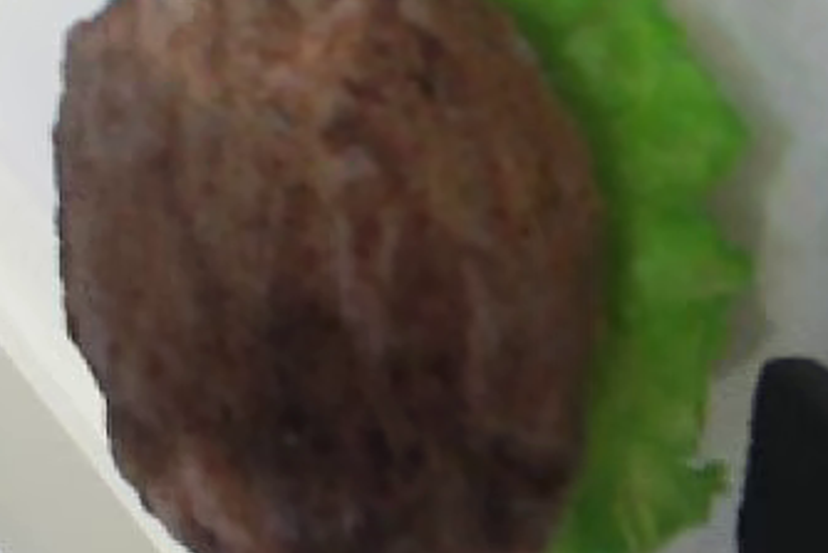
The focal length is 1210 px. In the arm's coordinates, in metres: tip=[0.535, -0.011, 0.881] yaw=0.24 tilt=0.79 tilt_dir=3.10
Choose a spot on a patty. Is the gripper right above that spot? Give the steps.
Patty: pixel (321, 264)
Spot straight below the gripper: (477, 370)
Gap right in the picture ≈ -0.017 m
Gap up in the picture ≈ 0.010 m
Picture right, in the arm's axes = (cos(yaw), sin(yaw)) = (cos(0.24), sin(0.24)) = (0.971, 0.238)
Picture up, in the arm's axes = (-sin(yaw), cos(yaw)) = (-0.238, 0.971)
Move = gap right * picture right + gap up * picture up = -0.017 * (0.971, 0.238) + 0.010 * (-0.238, 0.971) = (-0.019, 0.006) m
Target = tip + move = (0.535, -0.011) + (-0.019, 0.006) = (0.516, -0.005) m
Distance to move = sqrt((-0.019)^2 + 0.006^2) = 0.01992 m
Lined up (within 0.02 m)? 0.01992 < 0.02, so yes
